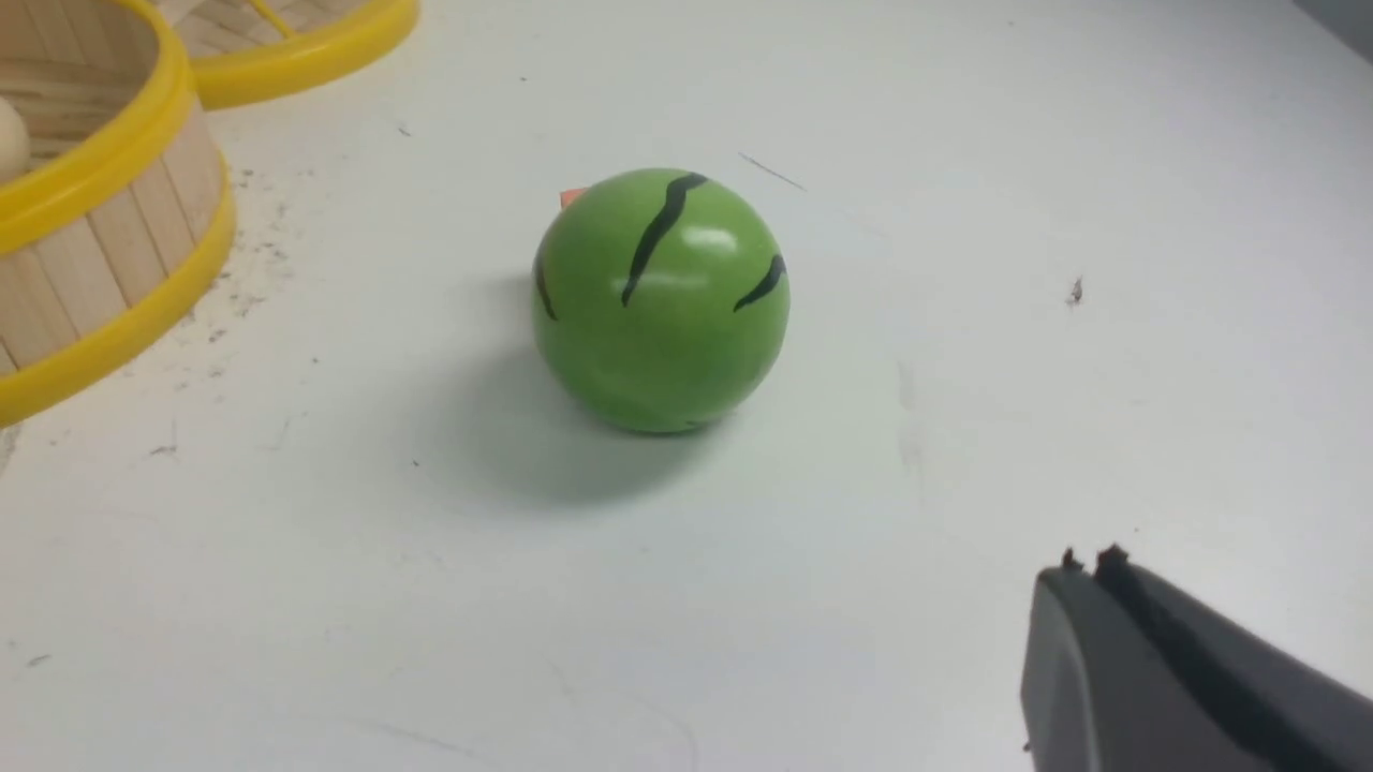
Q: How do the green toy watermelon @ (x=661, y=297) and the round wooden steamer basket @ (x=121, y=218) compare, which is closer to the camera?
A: green toy watermelon
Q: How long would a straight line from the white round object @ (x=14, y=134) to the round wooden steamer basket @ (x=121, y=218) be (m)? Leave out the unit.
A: 0.080
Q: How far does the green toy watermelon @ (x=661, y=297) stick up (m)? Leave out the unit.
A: 0.074
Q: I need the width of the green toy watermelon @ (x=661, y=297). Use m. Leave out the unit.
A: 0.068
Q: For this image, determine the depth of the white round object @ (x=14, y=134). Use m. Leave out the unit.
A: 0.329
